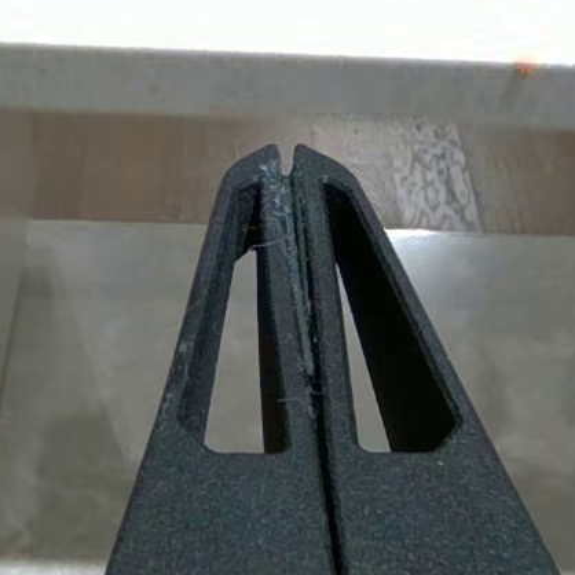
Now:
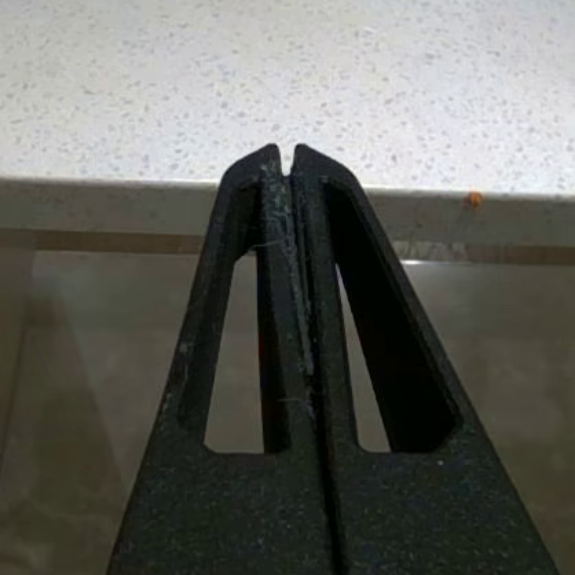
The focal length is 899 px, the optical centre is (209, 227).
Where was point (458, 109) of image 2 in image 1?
out of view
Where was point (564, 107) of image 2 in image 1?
out of view
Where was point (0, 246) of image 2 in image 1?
out of view
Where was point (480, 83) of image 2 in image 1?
out of view
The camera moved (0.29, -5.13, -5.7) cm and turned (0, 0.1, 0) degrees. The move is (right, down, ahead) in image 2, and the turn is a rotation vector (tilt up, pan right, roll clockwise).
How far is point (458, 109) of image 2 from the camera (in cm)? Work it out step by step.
Match in image 1: out of view, so can't triangulate
Depth ≈ 45.3 cm
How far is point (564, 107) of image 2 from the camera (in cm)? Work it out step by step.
Match in image 1: out of view, so can't triangulate
Depth ≈ 45.7 cm
